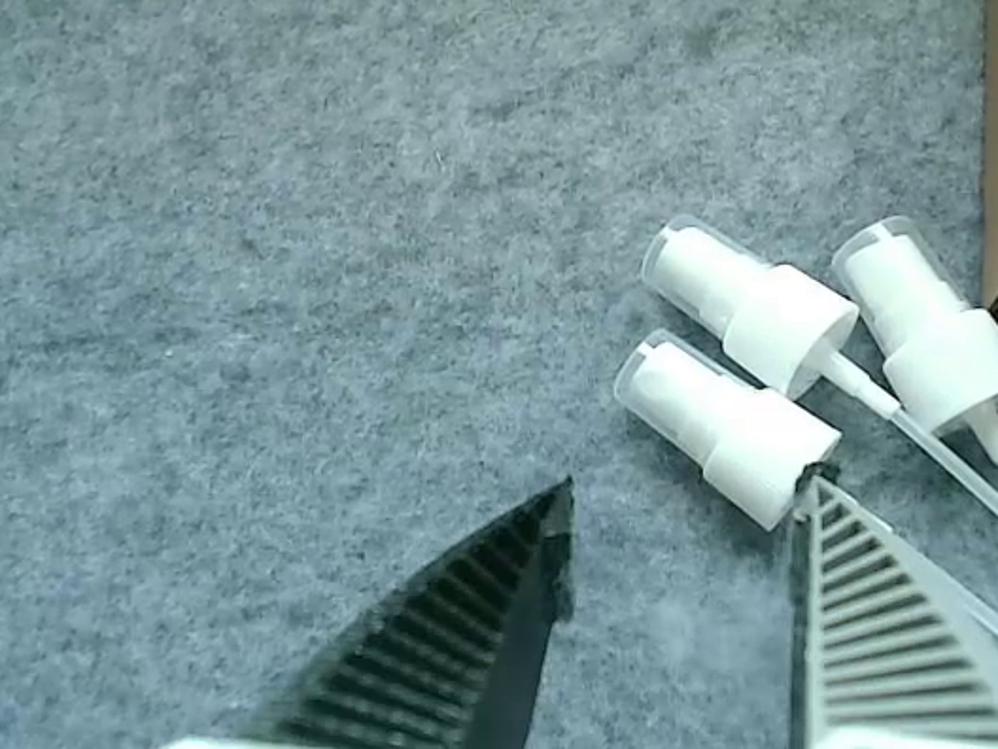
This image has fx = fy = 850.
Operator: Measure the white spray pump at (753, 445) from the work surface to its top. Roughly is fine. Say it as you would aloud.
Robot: Two centimetres
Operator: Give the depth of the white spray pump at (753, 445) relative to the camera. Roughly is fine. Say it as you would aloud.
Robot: Fifteen centimetres
